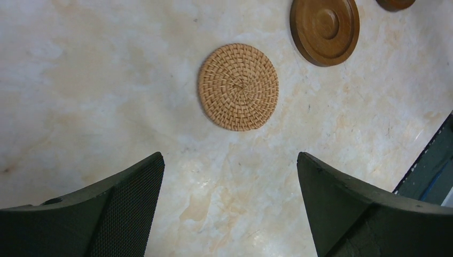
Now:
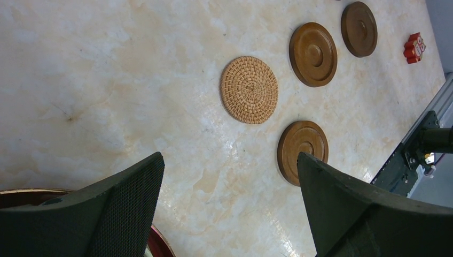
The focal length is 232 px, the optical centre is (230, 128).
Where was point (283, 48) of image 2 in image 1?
[281, 23]
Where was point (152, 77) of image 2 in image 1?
[104, 97]
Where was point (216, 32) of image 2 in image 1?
[183, 20]
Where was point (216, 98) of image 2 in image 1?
[194, 108]
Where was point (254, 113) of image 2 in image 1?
[247, 117]
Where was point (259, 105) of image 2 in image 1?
[253, 106]
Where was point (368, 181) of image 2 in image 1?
[405, 169]
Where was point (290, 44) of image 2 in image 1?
[291, 14]
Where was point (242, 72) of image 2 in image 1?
[225, 67]
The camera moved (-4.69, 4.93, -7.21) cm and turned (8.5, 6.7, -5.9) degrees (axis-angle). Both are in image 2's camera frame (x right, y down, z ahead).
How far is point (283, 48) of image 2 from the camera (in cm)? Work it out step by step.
Match in image 1: (281, 23)
Lens distortion: small
Corrected for the turn = (281, 23) rotated by (-8.5, -6.7, 5.9) degrees = (259, 68)
Parallax in x = 259 - 283 = -24 px
Pixels from centre = 259 - 230 = 29 px
Depth = (focal length × move right - pixels from centre × move ahead) / parallax = (232 × (-4.69) - 29 × (-7.21)) / (-24) = (-1088.08 - (-209.09)) / (-24) = -878.99 / (-24) = 36.6 cm
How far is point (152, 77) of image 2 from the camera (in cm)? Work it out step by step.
Match in image 1: (104, 97)
Lens distortion: small
Corrected for the turn = (104, 97) rotated by (-8.5, -6.7, 5.9) degrees = (71, 116)
Parallax in x = 71 - 152 = -81 px
Pixels from centre = 71 - 230 = -159 px
Depth = (focal length × move right - pixels from centre × move ahead) / parallax = (232 × (-4.69) - (-159) × (-7.21)) / (-81) = (-1088.08 - 1146.39) / (-81) = -2234.47 / (-81) = 27.6 cm
